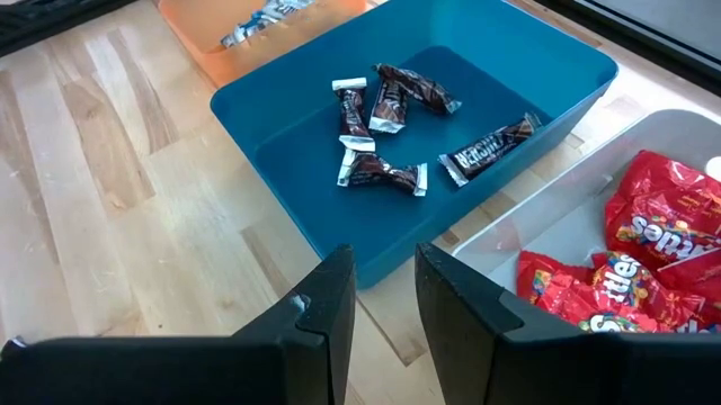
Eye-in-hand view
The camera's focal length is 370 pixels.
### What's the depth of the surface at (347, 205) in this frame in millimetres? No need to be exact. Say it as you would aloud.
Two hundred ninety-five millimetres.

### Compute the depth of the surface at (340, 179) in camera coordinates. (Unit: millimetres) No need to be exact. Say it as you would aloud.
Two hundred ninety-six millimetres.

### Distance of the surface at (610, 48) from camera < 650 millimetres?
Yes.

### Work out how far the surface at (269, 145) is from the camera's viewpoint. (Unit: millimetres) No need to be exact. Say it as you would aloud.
Three hundred thirty-four millimetres.

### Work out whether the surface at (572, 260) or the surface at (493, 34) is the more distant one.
The surface at (493, 34).

